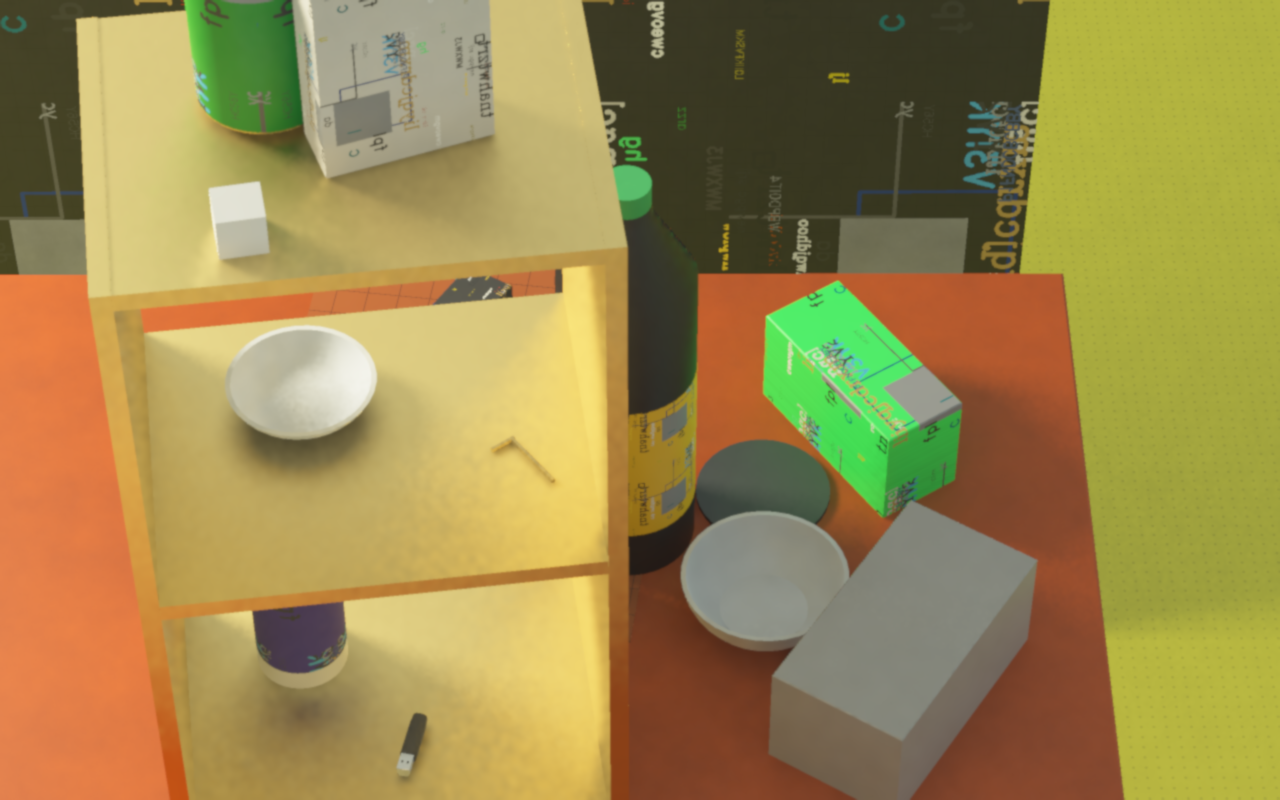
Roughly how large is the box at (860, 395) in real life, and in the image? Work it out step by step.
Real span ≈ 15.9 cm
Opposite edges: (778, 310), (945, 484)
Span in pixels = √((945 - 778)² + (484 - 310)²) = 241 px
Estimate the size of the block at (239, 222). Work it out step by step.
Real span ≈ 3.5 cm
Opposite edges: (234, 185), (244, 255)
Span in pixels = √((244 - 234)² + (255 - 185)²) = 71 px
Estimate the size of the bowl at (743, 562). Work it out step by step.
Real span ≈ 9.2 cm
Opposite edges: (703, 531), (816, 619)
Span in pixels = √((816 - 703)² + (619 - 531)²) = 143 px
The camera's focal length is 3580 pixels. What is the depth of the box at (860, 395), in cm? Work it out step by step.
Depth = focal length · real span / span in pixels = 3580 · 15.9 / 241 = 236.2 cm
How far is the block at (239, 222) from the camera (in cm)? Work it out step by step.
Depth = focal length · real span / span in pixels = 3580 · 3.5 / 71 = 176.5 cm
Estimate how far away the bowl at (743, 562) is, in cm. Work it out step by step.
Depth = focal length · real span / span in pixels = 3580 · 9.2 / 143 = 230.3 cm
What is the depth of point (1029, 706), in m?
2.25
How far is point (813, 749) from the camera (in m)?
2.19
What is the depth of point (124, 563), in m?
2.33
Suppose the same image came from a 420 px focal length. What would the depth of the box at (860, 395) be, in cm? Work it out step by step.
Depth = focal length · real span / span in pixels = 420 · 15.9 / 241 = 27.7 cm
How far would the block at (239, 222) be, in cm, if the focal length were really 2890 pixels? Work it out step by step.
Depth = focal length · real span / span in pixels = 2890 · 3.5 / 71 = 142.5 cm
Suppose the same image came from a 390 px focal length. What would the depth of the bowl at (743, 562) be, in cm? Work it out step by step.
Depth = focal length · real span / span in pixels = 390 · 9.2 / 143 = 25.1 cm
